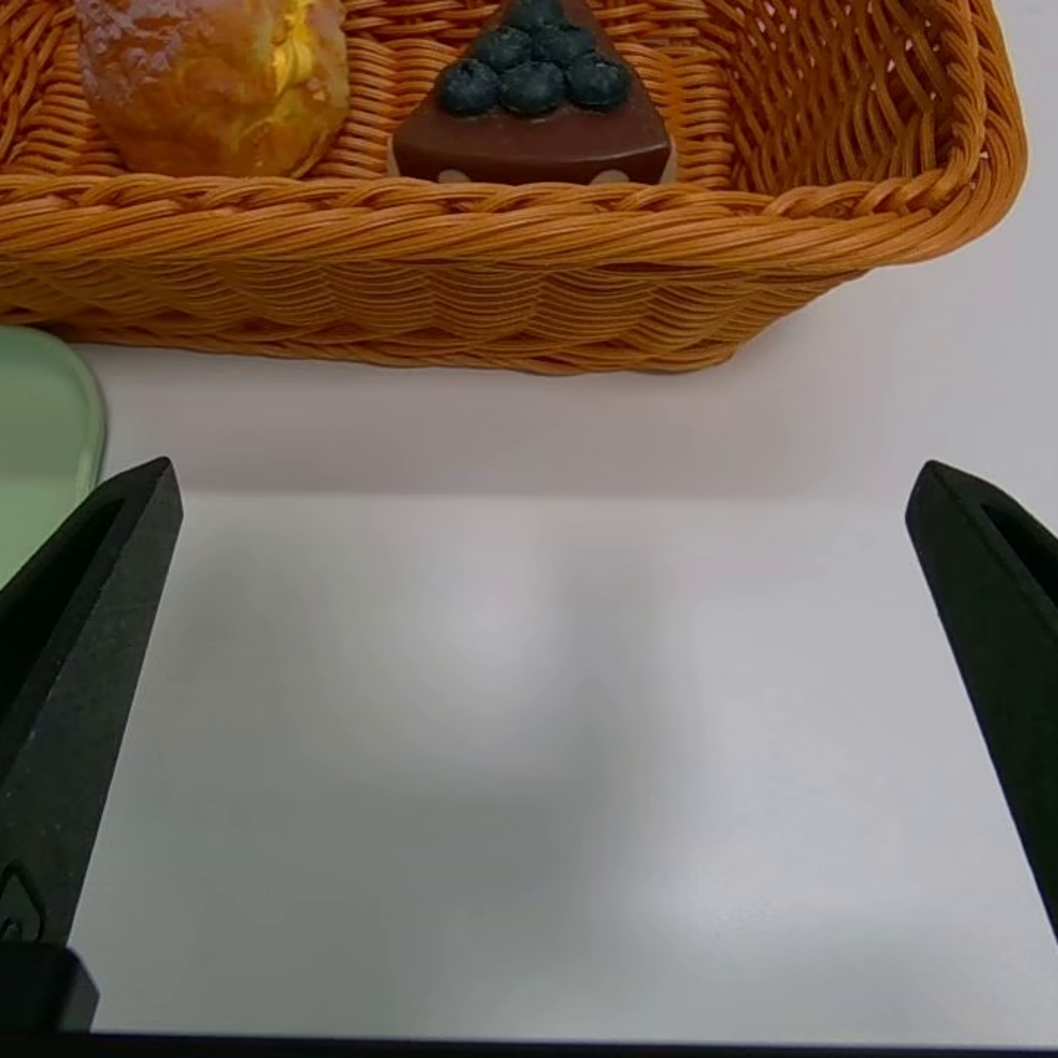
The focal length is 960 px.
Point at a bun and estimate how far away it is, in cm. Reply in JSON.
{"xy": [216, 74], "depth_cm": 24.6}
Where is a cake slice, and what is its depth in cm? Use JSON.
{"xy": [534, 124], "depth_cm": 23.3}
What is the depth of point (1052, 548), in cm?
10.4
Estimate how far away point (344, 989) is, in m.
0.201
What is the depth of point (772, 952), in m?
0.204
